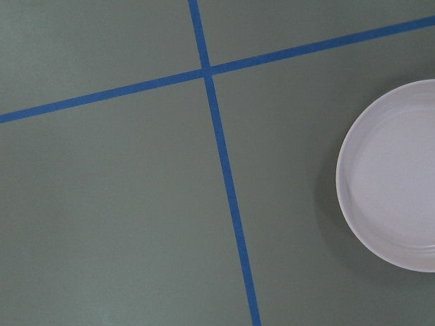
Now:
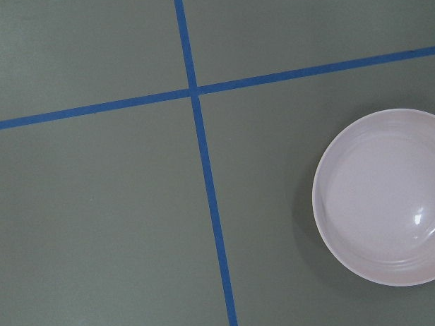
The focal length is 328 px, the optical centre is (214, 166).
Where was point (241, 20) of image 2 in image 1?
out of view
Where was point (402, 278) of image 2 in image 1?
out of view
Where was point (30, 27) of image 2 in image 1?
[37, 14]
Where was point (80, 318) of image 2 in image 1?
[102, 306]
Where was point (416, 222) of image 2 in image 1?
out of view
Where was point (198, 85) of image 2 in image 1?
[211, 64]
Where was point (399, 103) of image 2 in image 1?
[432, 74]
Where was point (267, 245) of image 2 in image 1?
[289, 231]
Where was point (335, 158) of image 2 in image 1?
[361, 137]
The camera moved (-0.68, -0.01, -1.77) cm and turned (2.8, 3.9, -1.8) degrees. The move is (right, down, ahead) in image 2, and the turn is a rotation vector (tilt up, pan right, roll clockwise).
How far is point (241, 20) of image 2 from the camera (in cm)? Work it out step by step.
Match in image 1: out of view, so can't triangulate
Depth: about 39.7 cm
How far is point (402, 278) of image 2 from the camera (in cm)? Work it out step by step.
Match in image 1: out of view, so can't triangulate
Depth: about 37.6 cm
